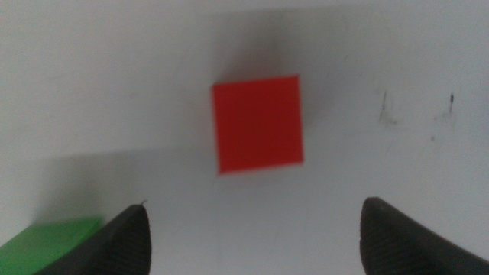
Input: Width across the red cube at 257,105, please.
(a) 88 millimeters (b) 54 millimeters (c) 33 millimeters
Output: (b)
